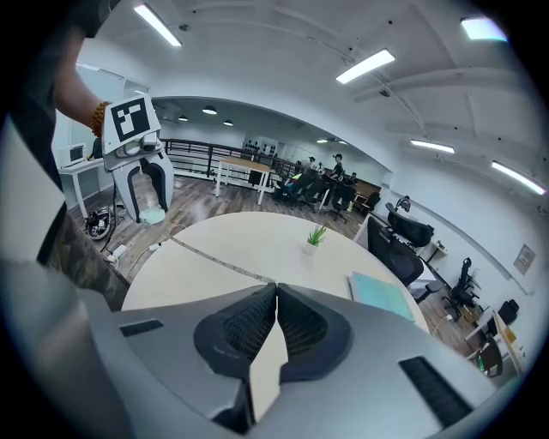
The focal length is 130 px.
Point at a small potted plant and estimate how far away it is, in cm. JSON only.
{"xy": [317, 237], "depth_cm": 46.7}
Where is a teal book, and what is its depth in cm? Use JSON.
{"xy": [371, 291], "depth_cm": 33.3}
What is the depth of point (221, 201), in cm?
239.2
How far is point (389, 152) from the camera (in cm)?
332.5
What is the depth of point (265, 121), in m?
3.709
